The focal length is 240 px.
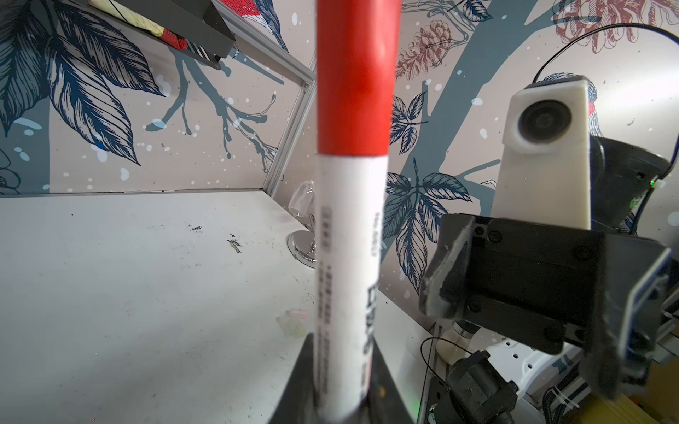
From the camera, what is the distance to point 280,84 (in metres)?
0.76

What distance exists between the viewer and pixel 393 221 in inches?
28.91

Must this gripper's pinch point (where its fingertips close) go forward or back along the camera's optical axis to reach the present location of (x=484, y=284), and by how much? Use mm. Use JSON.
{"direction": "forward", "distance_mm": 67}

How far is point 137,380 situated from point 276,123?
716 millimetres

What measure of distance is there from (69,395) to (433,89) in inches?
32.28

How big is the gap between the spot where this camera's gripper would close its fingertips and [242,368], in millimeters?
333

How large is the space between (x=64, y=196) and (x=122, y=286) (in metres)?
0.24

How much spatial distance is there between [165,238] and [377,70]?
0.56 m

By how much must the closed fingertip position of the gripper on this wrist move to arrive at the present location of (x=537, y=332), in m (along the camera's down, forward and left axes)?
(0.017, 0.043, -0.115)

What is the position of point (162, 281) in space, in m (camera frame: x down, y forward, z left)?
(0.116, 0.398, 0.292)

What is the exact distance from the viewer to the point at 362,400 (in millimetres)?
61

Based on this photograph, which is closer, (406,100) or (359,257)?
(359,257)

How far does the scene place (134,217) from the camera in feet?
1.58

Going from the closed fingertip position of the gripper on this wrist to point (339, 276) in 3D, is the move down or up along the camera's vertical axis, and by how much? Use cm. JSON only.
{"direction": "up", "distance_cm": 3.7}

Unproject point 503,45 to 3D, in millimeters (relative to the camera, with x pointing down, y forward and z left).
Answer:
(-356, 562, -390)

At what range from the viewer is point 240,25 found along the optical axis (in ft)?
1.80

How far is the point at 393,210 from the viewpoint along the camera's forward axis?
732 millimetres

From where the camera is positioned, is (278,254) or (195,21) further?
(278,254)

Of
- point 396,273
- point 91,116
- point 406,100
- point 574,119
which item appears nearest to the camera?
point 574,119

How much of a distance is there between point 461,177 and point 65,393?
2.504 feet

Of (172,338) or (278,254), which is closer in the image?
(172,338)

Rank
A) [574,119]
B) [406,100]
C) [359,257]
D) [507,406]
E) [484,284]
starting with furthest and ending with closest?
[406,100] > [507,406] > [484,284] > [574,119] > [359,257]

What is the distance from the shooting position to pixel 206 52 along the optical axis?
0.44m

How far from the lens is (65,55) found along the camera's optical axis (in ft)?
1.30

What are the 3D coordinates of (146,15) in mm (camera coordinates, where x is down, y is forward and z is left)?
(-245, 328, 263)

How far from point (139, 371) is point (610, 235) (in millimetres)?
443

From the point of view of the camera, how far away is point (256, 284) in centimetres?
49.3
